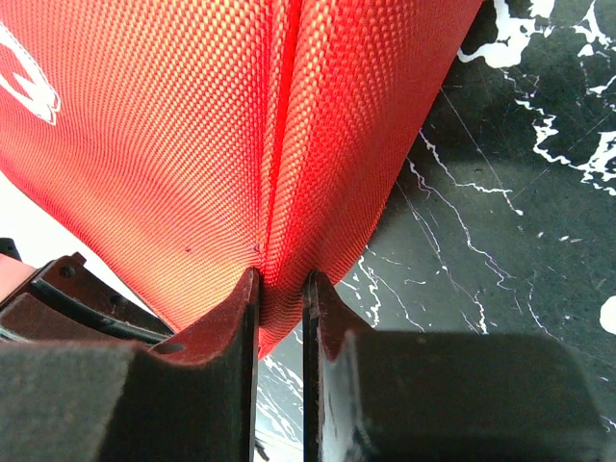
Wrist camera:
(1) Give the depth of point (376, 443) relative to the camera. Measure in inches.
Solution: 1.3 in
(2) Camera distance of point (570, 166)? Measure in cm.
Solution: 12.5 cm
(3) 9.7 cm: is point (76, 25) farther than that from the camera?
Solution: Yes
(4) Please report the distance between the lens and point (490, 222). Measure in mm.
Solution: 155 mm
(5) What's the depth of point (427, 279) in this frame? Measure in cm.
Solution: 19.3 cm
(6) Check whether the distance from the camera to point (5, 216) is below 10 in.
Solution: No
